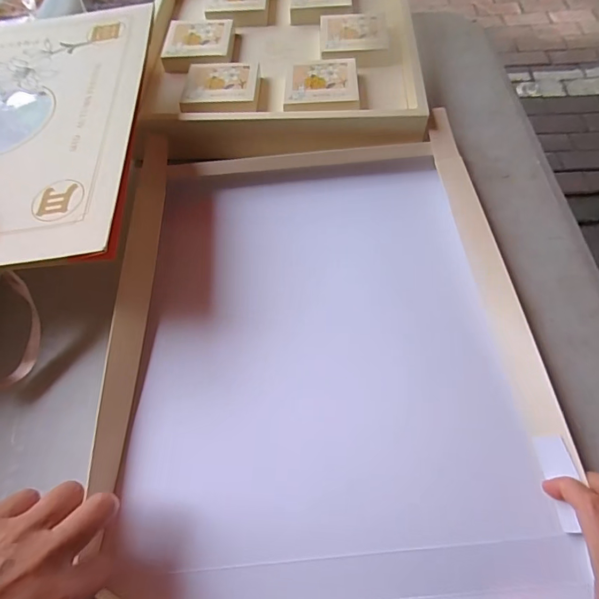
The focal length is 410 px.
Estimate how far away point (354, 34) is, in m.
0.519
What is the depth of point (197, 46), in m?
0.529
